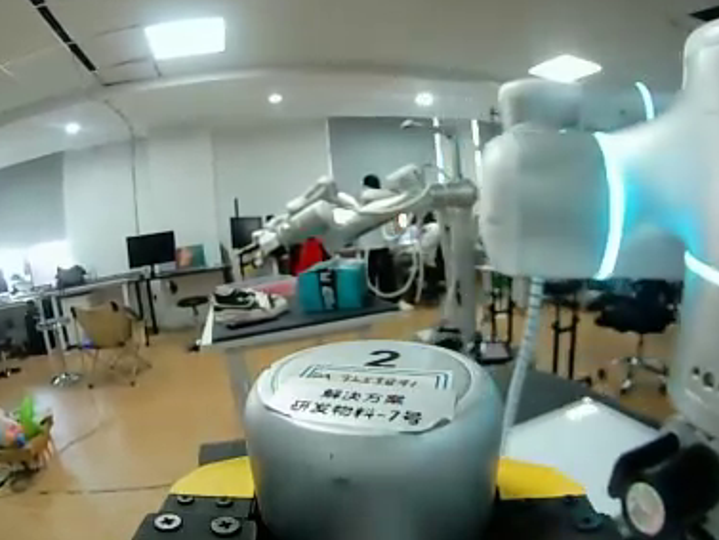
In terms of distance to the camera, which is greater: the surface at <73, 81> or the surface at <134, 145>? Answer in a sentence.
The farther one is the surface at <134, 145>.
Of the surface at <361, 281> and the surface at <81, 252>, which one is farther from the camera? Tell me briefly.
Probably the surface at <81, 252>.
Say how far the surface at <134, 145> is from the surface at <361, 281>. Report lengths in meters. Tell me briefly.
Close to 4.22m.
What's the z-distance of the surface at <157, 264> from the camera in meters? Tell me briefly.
4.27m, roughly.
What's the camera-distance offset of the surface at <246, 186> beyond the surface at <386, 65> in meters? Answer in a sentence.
The surface at <246, 186> is farther by 1.13m.
